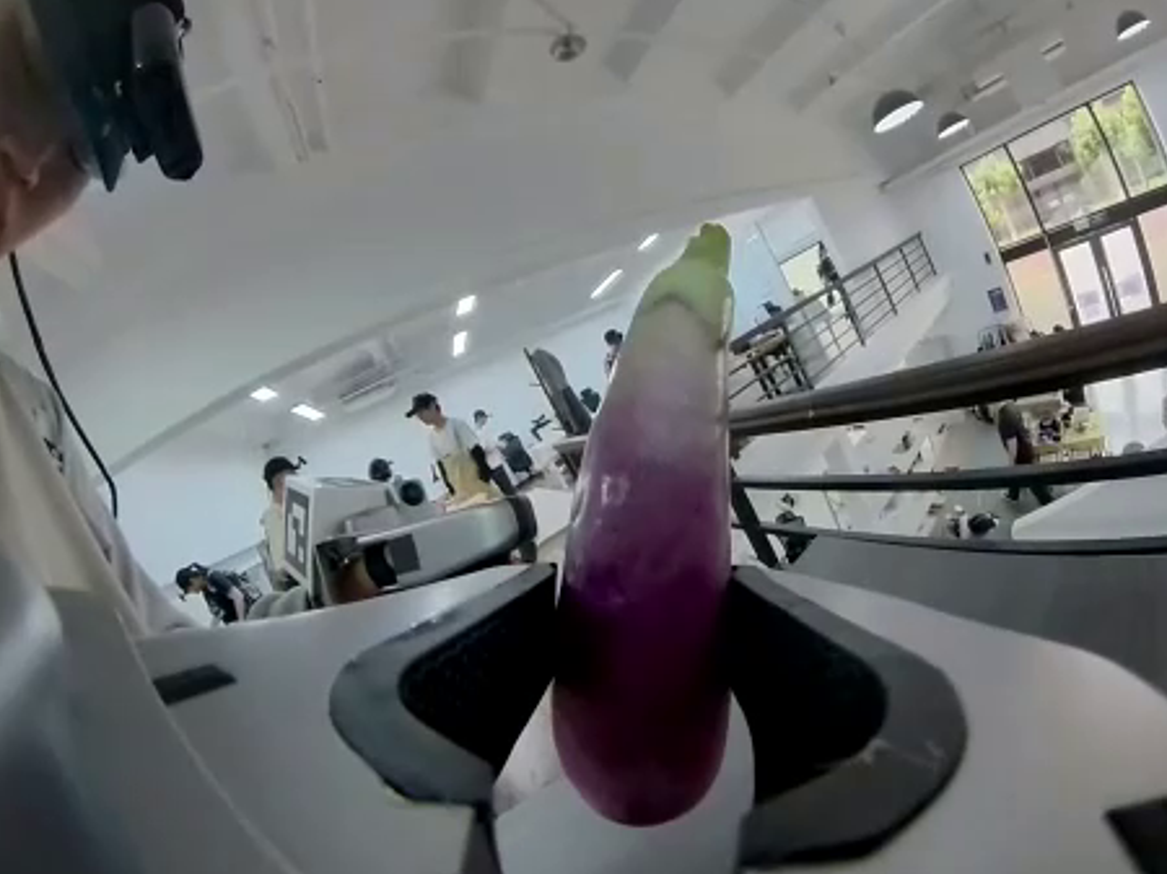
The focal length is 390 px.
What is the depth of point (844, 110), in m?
4.617
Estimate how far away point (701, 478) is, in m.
0.095
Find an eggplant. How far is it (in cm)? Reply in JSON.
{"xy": [639, 696], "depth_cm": 8.1}
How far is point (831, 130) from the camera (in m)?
4.867
